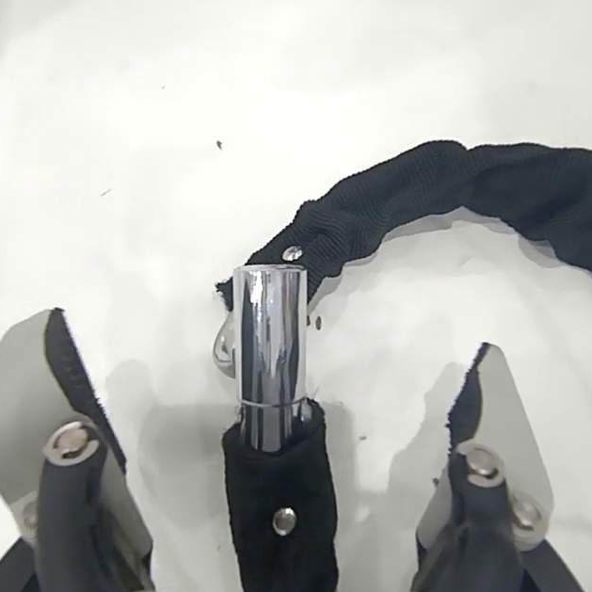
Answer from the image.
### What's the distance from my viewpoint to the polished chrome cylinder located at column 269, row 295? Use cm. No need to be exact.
The depth is 11 cm.

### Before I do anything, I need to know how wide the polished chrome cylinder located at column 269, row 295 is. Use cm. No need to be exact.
Around 2 cm across.

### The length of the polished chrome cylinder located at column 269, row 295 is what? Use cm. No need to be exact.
Looks like 5 cm.

